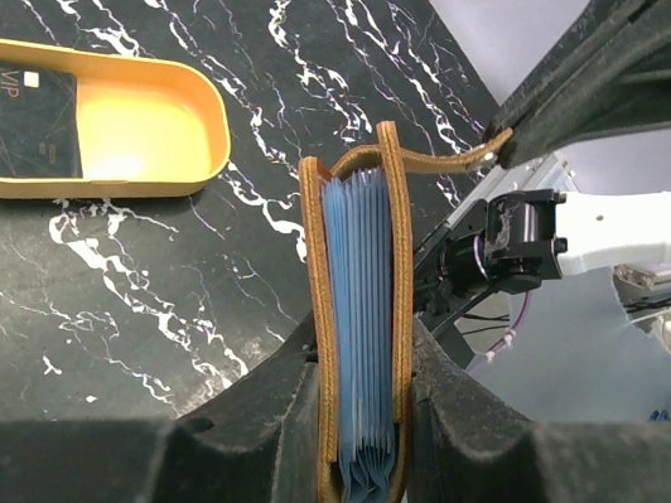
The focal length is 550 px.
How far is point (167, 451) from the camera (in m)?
0.032
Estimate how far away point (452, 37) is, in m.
0.713
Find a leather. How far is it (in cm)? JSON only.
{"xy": [386, 155], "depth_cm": 10.0}
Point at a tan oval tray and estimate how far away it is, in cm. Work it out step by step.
Location: (151, 126)
Endpoints: (81, 52), (81, 197)
Size in the image = 197 - 52 = 145 px
Real size: about 10.8 cm
Distance = focal length * real size / size in the image = 550 * 10.8 / 145 = 41.0 cm
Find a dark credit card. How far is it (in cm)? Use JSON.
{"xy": [25, 91], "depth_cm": 37.7}
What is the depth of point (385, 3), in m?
0.655
